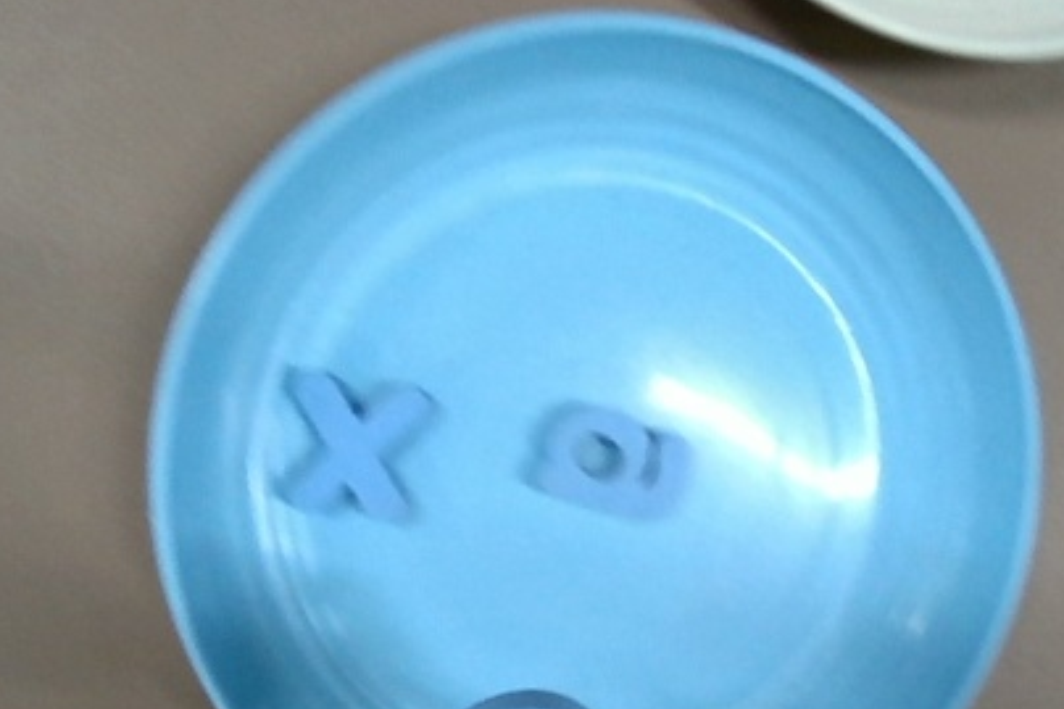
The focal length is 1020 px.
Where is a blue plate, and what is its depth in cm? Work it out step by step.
Pixel: (593, 375)
Edges: (162, 371), (1036, 513)
Span in the image = √((1036 − 162)² + (513 − 371)²) = 885 px
True span ≈ 19.5 cm
Distance from the camera = focal length × true span / span in the image = 1020 × 19.5 / 885 = 22.5 cm
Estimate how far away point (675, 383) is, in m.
0.24
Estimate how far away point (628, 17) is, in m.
0.21
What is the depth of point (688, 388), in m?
0.24
